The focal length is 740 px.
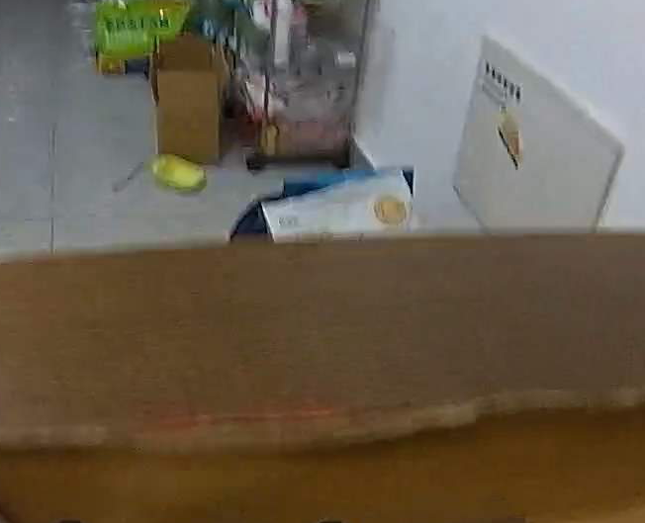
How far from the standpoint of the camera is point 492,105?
4.267 ft

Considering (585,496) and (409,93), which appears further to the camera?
(409,93)

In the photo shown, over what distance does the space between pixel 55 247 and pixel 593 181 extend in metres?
1.153

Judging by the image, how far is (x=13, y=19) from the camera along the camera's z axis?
9.441 feet

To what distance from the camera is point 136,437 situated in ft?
0.594

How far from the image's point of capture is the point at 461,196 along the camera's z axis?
4.687 ft

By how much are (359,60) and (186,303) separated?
165.5cm

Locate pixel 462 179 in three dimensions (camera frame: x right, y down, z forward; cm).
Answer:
(27.3, -16.1, 141.7)

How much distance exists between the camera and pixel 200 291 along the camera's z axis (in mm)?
336

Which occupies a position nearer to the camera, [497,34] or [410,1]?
[497,34]

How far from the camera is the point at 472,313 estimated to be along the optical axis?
35.4cm

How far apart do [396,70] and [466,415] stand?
159.1 cm

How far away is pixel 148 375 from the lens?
0.289 m

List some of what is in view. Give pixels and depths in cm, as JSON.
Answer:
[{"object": "cardboard box", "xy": [339, 474], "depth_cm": 20.5}]

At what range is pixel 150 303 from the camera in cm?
32.5

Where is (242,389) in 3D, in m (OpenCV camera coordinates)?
(-0.031, 0.051, 0.290)

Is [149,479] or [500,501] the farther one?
[500,501]

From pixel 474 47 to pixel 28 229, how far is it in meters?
1.080
